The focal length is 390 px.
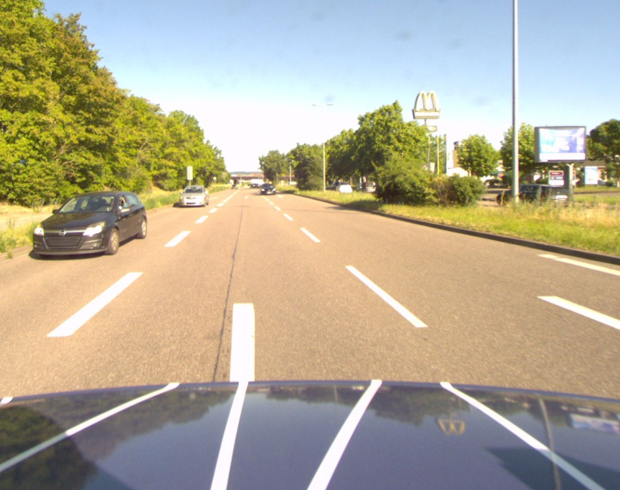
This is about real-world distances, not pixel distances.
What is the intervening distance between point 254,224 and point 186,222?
332 cm

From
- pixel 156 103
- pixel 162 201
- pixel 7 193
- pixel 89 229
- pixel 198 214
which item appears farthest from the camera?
pixel 156 103

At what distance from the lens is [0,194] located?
1466cm

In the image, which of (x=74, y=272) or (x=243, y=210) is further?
(x=243, y=210)

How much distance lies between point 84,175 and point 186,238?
15.1m

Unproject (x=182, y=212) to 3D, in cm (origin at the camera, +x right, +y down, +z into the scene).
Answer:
(-779, -178, 2165)

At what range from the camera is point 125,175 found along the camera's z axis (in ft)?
113

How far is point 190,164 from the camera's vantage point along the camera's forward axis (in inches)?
2010

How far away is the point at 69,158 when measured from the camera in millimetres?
20586

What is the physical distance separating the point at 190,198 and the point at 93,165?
6501 mm

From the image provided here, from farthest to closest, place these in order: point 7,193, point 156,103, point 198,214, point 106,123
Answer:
point 156,103
point 106,123
point 198,214
point 7,193

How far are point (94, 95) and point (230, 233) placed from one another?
1443 cm

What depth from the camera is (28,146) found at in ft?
49.9

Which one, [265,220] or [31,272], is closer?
[31,272]

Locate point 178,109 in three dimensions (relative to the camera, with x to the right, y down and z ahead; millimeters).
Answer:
(-24273, -23354, 62812)

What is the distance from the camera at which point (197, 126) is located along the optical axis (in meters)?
63.5

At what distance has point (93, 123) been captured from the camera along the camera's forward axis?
71.5ft

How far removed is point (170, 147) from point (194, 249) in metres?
45.6

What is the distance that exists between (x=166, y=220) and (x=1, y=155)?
7.30m

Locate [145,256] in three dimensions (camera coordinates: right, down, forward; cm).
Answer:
(-409, 31, 887)

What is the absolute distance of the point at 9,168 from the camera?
565 inches

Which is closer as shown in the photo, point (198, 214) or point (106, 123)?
point (198, 214)

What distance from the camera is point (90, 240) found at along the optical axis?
26.8ft
